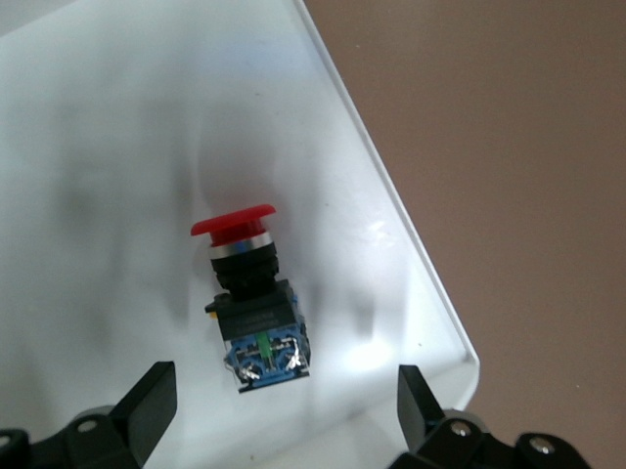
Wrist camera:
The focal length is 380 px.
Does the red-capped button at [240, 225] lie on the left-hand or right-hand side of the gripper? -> left
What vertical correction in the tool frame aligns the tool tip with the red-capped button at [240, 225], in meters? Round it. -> up: 0.06 m
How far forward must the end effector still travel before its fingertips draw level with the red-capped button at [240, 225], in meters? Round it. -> around 0.02 m
